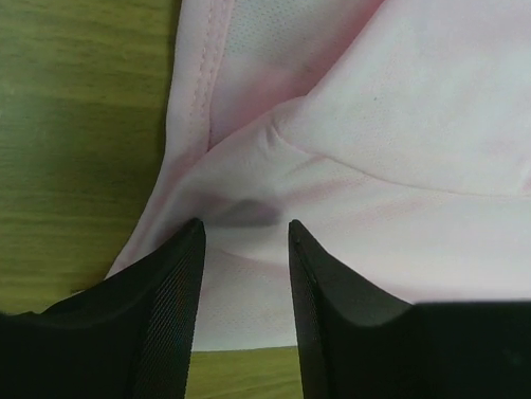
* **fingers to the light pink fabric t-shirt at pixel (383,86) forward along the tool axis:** 3.4 centimetres
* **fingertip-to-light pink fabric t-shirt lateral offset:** Right: 4.9 centimetres
